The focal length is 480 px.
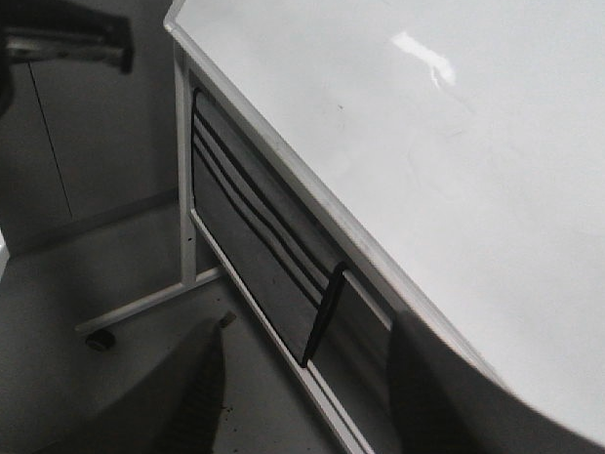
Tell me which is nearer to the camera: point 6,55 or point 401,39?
point 6,55

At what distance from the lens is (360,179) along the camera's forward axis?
48.3 cm

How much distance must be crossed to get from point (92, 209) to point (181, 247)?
0.370 meters

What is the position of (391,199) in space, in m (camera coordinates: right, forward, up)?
(0.086, 0.461, 0.026)

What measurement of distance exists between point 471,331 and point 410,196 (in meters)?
0.131

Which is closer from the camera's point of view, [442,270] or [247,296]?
[442,270]

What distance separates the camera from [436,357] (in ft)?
0.296

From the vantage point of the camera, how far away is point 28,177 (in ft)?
3.715

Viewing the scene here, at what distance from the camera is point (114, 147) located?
3.927ft

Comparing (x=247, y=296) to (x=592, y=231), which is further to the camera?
(x=247, y=296)

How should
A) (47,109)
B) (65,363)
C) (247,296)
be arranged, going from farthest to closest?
1. (65,363)
2. (47,109)
3. (247,296)

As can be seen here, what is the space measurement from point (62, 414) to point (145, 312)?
294 mm

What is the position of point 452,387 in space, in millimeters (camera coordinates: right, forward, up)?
(25, 81, -27)

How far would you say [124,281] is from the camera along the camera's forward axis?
52.11 inches

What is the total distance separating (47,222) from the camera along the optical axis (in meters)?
1.270

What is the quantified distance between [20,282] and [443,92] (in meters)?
1.241

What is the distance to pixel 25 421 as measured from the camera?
1.066 metres

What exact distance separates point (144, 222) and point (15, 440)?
2.119 ft

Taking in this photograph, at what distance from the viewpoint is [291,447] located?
111.7 centimetres

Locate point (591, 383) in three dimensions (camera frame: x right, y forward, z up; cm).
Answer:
(21.3, 35.4, -11.5)

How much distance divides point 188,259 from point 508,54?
0.922 m

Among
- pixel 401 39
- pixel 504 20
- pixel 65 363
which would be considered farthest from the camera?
pixel 65 363

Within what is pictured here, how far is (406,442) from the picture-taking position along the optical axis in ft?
0.332
